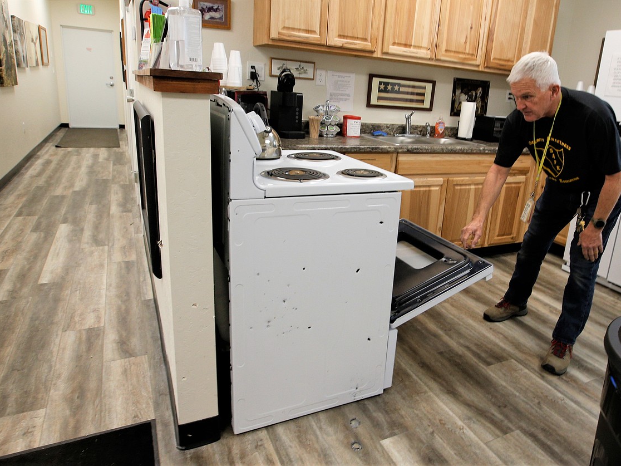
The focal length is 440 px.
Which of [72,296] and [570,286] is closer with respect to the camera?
[570,286]

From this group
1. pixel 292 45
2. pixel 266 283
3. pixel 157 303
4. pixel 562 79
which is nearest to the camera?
pixel 266 283

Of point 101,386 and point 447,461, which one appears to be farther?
point 101,386

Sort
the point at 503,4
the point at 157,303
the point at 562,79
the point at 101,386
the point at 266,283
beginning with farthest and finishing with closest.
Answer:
the point at 562,79
the point at 503,4
the point at 157,303
the point at 101,386
the point at 266,283

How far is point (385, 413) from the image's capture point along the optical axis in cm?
176

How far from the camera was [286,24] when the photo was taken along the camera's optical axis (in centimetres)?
275

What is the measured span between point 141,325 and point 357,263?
131 centimetres

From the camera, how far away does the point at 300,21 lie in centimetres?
277

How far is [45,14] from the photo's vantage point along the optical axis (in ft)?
27.4

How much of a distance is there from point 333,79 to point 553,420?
2609 millimetres

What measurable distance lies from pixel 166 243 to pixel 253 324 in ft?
1.32

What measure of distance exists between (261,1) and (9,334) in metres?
2.36

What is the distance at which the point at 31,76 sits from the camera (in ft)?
22.1

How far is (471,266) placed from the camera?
1.94 meters

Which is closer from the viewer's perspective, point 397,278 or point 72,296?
point 397,278

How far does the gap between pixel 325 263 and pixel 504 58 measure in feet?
9.36

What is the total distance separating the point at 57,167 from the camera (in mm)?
5888

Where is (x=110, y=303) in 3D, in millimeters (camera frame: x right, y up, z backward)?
(-1135, -401, -2511)

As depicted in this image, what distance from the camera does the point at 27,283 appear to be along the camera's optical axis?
8.75 feet

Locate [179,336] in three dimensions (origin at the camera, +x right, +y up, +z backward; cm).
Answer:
(-42, -34, -144)

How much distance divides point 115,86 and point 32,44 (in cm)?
288

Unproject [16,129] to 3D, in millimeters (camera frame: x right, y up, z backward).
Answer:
(-3702, 1303, -5560)

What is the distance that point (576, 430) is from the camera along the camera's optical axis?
1.72 metres
